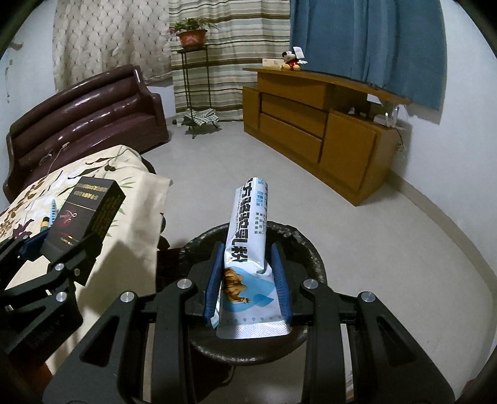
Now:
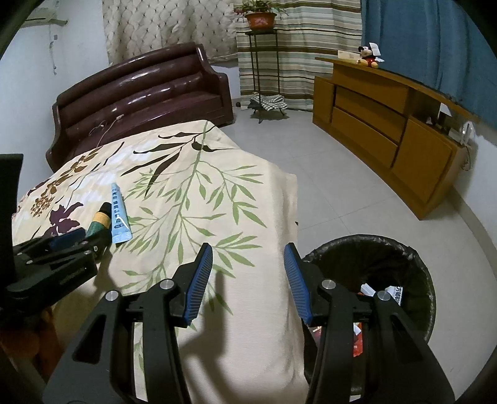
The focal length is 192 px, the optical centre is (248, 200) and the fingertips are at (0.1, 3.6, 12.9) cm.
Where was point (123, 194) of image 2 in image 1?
[58, 208]
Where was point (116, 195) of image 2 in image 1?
[53, 209]
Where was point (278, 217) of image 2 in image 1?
[136, 208]
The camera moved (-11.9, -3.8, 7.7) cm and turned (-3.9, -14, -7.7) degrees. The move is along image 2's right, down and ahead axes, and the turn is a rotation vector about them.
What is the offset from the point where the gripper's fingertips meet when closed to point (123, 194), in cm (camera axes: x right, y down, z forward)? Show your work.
Same point in image 1: (58, 208)
Lens distortion: too large to triangulate
Estimated depth: about 22.2 cm
Right of the camera: about -17.1 cm
Down from the camera: about -0.9 cm
From the fingertips = (right, down, depth) - fingertips = (-17.1, -0.9, 22.2) - (0.1, 3.6, 12.9) = (-17.2, -4.5, 9.3) cm
Would closing now pinch that exact spot? no
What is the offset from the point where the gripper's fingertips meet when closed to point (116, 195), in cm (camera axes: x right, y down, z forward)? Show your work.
Same point in image 1: (53, 209)
Lens distortion: too large to triangulate
Estimated depth: about 19.5 cm
Right of the camera: about -16.3 cm
Down from the camera: about -0.6 cm
From the fingertips = (right, down, depth) - fingertips = (-16.3, -0.6, 19.5) - (0.1, 3.6, 12.9) = (-16.4, -4.2, 6.6) cm
Would closing now pinch that exact spot? no
